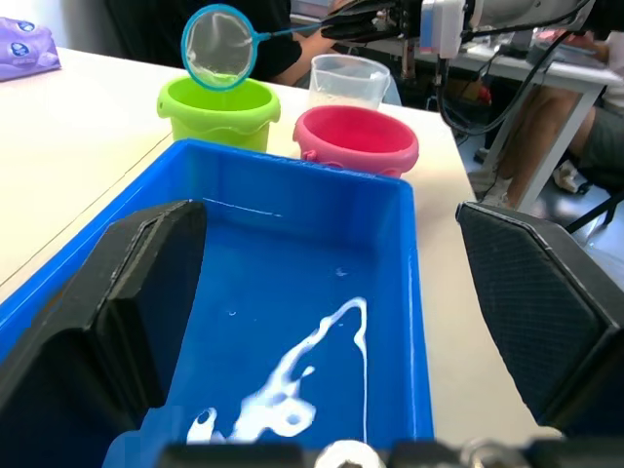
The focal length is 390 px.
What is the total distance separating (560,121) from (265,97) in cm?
117.3

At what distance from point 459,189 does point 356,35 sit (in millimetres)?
213

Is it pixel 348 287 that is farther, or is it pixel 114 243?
pixel 348 287

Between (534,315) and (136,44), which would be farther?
(136,44)

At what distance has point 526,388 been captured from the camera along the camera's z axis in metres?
0.071

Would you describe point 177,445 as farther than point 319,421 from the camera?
No

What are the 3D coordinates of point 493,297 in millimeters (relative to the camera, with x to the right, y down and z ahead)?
(39, 14, 82)

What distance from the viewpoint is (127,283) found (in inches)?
2.34

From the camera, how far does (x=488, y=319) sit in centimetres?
8.5

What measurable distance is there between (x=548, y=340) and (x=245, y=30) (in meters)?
0.363

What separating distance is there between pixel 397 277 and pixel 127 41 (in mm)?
962

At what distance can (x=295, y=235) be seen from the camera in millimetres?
332

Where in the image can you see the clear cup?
[349, 77]

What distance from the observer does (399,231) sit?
0.843 ft

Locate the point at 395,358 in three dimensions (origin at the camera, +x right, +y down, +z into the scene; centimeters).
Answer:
(4.2, 6.2, 19.2)

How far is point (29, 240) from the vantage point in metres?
0.311

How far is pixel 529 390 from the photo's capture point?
0.070 m

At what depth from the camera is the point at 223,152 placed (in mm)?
306
